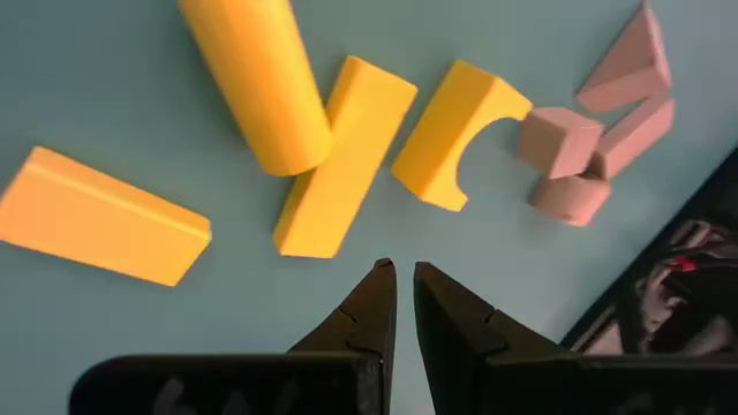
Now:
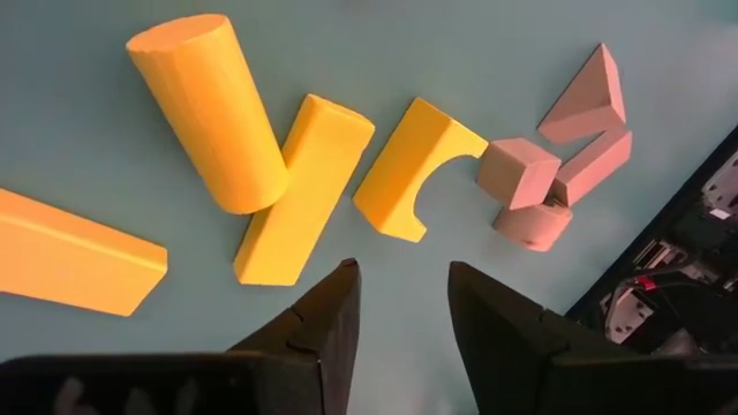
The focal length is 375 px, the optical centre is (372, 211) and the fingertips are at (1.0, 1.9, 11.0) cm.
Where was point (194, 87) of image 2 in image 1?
[243, 36]
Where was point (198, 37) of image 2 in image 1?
out of view
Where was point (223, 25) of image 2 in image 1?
out of view
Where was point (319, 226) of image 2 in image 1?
[361, 193]
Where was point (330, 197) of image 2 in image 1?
[372, 161]
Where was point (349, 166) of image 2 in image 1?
[391, 130]
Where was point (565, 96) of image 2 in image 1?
[605, 61]
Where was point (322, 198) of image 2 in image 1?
[363, 162]
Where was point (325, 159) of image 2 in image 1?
[367, 121]
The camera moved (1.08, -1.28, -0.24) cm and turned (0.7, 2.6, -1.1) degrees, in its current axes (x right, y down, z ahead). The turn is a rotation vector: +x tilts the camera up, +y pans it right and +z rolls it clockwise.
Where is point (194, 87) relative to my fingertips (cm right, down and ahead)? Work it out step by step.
In image 1: (243, 36)
Lens distortion: small
Without the rotation = (243, 36) rotated by (-0.7, -2.6, 1.1) degrees = (228, 36)
Parallax in y = 36 - 87 = -51 px
Pixels from centre = 36 - 211 = -175 px
Depth = (focal length * move down - pixels from centre * move ahead) / parallax = (375 * (-1.28) - (-175) * (-0.24)) / (-51) = (-480 - 42) / (-51) = -522 / (-51) = 10.2 cm
Right of the camera = (x - centre x) * depth / focal length = (194 - 372) * 10.2 / 375 = -4.8 cm
Down from the camera = (y - centre y) * depth / focal length = (87 - 211) * 10.2 / 375 = -3.4 cm
Offset = (right, down, depth) - fingertips = (-4.8, -3.4, 10.2) - (1.0, 1.9, 11.0) = (-5.8, -5.3, -0.8) cm
Between the fingers? no
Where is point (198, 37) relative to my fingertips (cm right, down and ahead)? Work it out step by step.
In image 1: out of view, so can't triangulate
Depth ≈ 9.8 cm
Right of the camera = (x - centre x) * depth / focal length = (198 - 372) * 9.8 / 375 = -4.5 cm
Down from the camera = (y - centre y) * depth / focal length = (37 - 211) * 9.8 / 375 = -4.5 cm
Offset = (right, down, depth) - fingertips = (-4.5, -4.5, 9.8) - (1.0, 1.9, 11.0) = (-5.5, -6.4, -1.2) cm
Between the fingers? no
